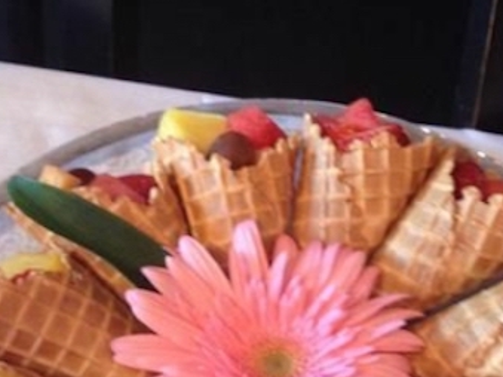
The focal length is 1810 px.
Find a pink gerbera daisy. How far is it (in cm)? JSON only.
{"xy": [264, 358], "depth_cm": 67.8}
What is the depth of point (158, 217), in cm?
71.6
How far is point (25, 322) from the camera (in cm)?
68.1
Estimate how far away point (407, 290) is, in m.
0.716
